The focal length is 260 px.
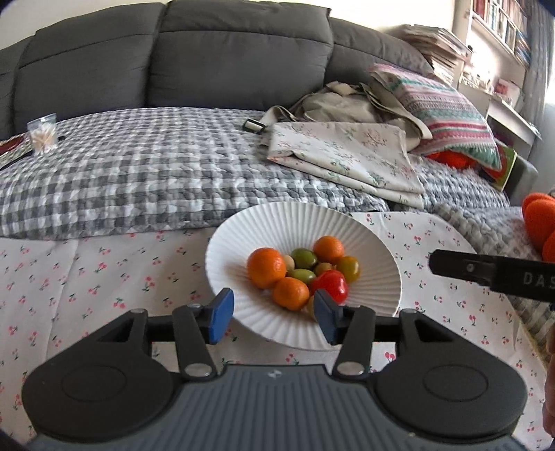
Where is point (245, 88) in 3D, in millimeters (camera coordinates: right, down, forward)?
(-85, -439, 693)

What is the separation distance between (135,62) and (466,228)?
97.9cm

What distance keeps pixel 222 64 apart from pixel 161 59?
8.03 inches

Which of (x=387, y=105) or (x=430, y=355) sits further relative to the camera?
(x=387, y=105)

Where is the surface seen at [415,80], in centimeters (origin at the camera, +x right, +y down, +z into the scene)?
(41.1, -44.3, 56.8)

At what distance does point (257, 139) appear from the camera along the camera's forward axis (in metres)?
0.502

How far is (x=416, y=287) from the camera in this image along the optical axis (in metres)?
0.308

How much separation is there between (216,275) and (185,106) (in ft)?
2.149

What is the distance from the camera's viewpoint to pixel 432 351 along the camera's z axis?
0.061m

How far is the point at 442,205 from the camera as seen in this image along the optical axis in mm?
430

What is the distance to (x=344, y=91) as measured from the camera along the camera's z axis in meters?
0.667

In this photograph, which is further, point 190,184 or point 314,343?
point 190,184

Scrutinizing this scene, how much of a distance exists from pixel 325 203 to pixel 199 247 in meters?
0.196

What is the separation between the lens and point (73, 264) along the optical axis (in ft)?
0.858

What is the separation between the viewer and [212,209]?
1.129 feet

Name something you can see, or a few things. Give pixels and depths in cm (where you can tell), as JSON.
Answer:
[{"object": "olive-yellow tomato", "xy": [348, 269], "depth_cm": 27.9}, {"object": "red tomato", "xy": [329, 285]}, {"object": "white ribbed bowl", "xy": [378, 249], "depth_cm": 30.5}, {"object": "grey checked quilt", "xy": [156, 173], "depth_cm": 34.1}]

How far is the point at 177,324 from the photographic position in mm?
84

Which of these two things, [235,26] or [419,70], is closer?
[235,26]
